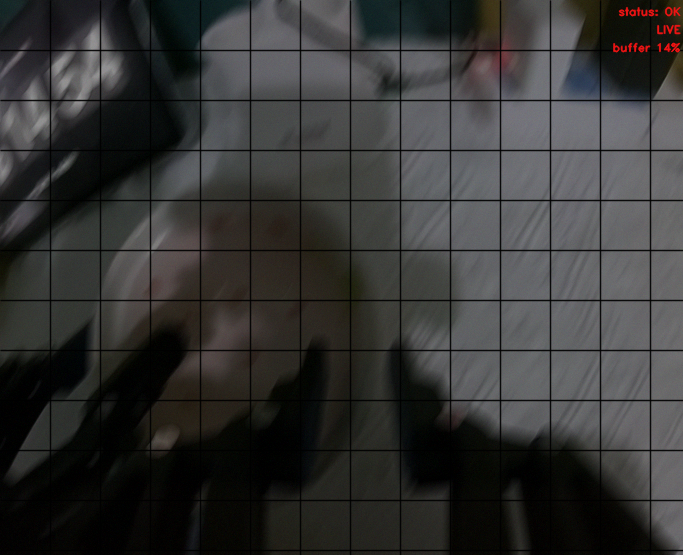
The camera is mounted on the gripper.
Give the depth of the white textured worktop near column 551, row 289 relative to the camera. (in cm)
14.0cm
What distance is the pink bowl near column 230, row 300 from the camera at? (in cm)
16.2cm
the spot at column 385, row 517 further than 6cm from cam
yes
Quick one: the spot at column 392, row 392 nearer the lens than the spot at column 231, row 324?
yes
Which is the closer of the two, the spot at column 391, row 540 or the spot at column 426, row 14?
the spot at column 391, row 540
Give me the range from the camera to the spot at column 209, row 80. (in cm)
22.7cm
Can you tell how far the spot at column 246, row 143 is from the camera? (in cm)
19.0cm
